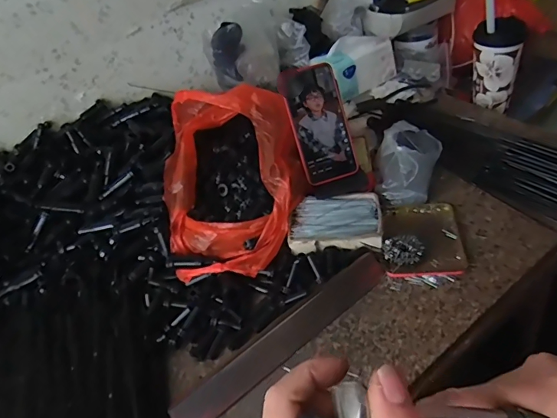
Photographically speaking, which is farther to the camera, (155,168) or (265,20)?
(265,20)

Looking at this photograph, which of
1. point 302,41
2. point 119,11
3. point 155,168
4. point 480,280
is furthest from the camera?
point 302,41

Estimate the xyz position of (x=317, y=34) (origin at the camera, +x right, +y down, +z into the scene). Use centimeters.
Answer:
(7.7, -34.2, 80.8)

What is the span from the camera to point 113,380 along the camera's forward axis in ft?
1.631

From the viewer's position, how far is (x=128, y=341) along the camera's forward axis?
0.528m

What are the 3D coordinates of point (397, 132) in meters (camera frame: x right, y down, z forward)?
(0.185, -0.119, 0.651)

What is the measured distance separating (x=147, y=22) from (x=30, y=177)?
1.086 ft

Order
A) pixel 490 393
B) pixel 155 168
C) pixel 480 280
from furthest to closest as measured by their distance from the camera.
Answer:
pixel 155 168, pixel 480 280, pixel 490 393

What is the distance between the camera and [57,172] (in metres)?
0.710

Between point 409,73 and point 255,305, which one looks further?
point 409,73

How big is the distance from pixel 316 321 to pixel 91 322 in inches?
10.62

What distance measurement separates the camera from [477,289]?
1.691ft

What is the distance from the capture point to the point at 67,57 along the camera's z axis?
2.374ft

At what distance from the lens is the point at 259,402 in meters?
0.478

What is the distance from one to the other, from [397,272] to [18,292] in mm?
500

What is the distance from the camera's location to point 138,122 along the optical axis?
75.3cm

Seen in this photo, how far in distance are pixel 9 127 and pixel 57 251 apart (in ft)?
0.813

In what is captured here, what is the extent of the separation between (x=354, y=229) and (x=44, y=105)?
569mm

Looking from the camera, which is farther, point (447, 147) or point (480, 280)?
point (447, 147)

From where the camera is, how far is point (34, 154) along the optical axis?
0.716 m

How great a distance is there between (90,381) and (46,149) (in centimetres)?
40.5

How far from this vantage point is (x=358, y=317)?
1.725ft

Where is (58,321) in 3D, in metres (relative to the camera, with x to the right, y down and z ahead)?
(-0.264, 0.132, 0.550)
